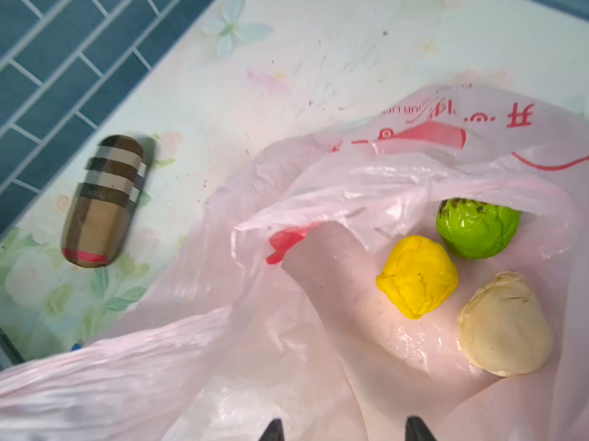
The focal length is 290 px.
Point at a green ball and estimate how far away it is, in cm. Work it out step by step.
Position in the image: (477, 228)
Edge pixels: (436, 222), (512, 238)
Size in the image = √((512 - 436)² + (238 - 222)²) = 78 px
Real size ≈ 6.4 cm
Distance from the camera = focal length · real size / size in the image = 290 · 6.4 / 78 = 23.8 cm
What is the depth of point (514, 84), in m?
0.367
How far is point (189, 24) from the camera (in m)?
0.488
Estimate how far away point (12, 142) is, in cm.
40.3
